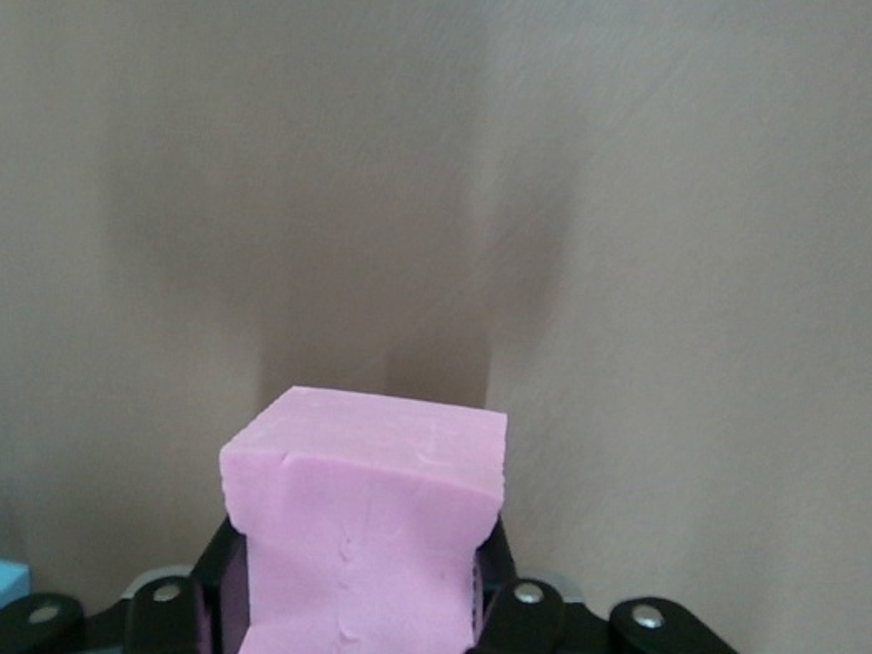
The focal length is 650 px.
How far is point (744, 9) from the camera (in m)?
0.189
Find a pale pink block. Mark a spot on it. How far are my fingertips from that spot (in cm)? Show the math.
Where the fingertips would meet: at (364, 560), depth ≈ 16.4 cm
Pale pink block: at (363, 500), depth ≈ 13.6 cm
Forward = object depth − fingertip depth = 13.6 − 16.4 = -2.8 cm
Right of the fingertips ≈ 0.2 cm
Down from the fingertips ≈ -2.4 cm
Total distance = √(forward² + right² + down²) = √((-2.8)² + 0.2² + (-2.4)²) = 3.7 cm
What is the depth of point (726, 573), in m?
0.216
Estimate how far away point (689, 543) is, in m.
0.215
